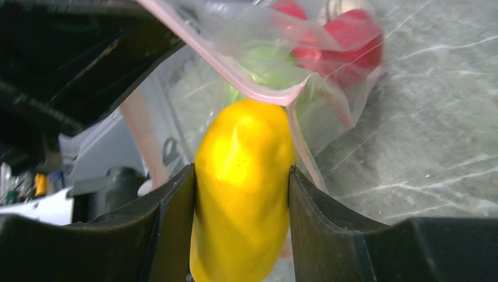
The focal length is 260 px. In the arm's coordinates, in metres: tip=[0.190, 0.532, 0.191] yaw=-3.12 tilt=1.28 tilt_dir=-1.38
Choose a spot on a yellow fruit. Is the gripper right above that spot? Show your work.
Yellow fruit: pixel (244, 158)
Going straight down, the gripper lands at: (243, 171)
Error right in the image: about 0.014 m
Error up in the image: about 0.001 m
Image right, in the arm's axes = (cos(yaw), sin(yaw)) = (cos(-3.12), sin(-3.12)) = (-1.000, -0.022)
Image up, in the arm's axes = (-sin(yaw), cos(yaw)) = (0.022, -1.000)
Move = error right * image right + error up * image up = 0.014 * (-1.000, -0.022) + 0.001 * (0.022, -1.000) = (-0.014, -0.001) m
Target = tip + move = (0.190, 0.532) + (-0.014, -0.001) = (0.176, 0.531) m
Length of the move = sqrt((-0.014)^2 + (-0.001)^2) = 0.014 m
Lined up (within 0.02 m)? 0.014 < 0.02, so yes
